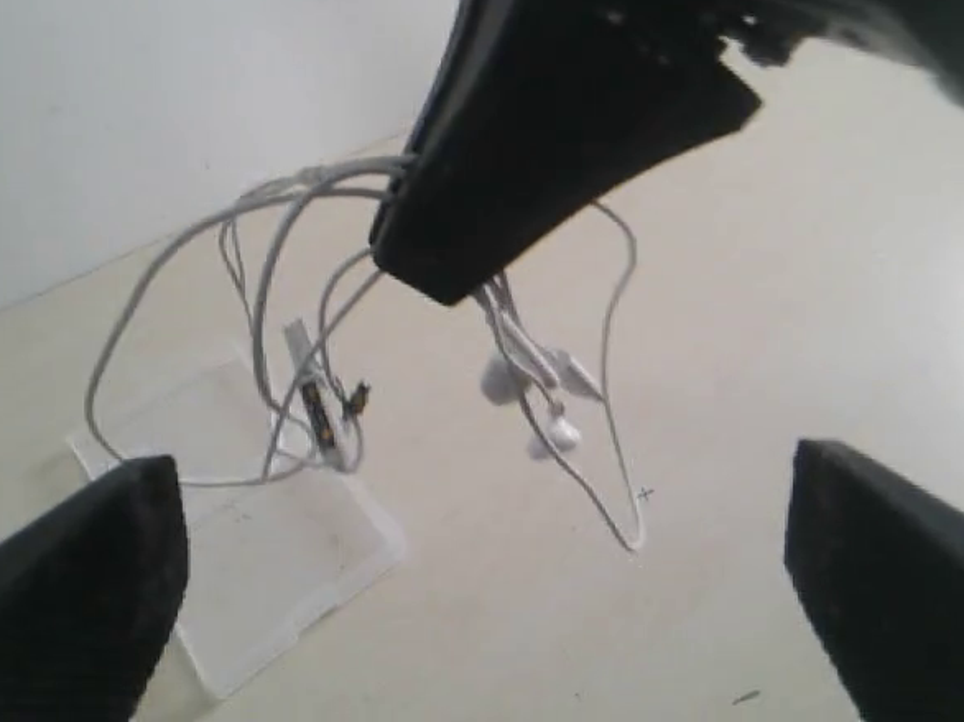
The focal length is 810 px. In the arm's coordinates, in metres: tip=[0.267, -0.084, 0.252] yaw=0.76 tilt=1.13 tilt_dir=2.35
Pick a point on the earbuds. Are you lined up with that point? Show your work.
Earbuds: pixel (555, 431)
Spot straight below the gripper: below the picture
Offset right in the picture ≈ 0.035 m
Offset up in the picture ≈ 0.207 m
Picture right, in the arm's axes = (cos(yaw), sin(yaw)) = (cos(0.76), sin(0.76)) = (0.725, 0.689)
Picture up, in the arm's axes = (-sin(yaw), cos(yaw)) = (-0.689, 0.725)
Move = offset right * picture right + offset up * picture up = 0.035 * (0.725, 0.689) + 0.207 * (-0.689, 0.725) = (-0.117, 0.174) m
Target = tip + move = (0.267, -0.084) + (-0.117, 0.174) = (0.150, 0.090) m
Distance to move = sqrt((-0.117)^2 + 0.174^2) = 0.210 m
Lined up (within 0.02 m)? 0.210 >= 0.02, so no
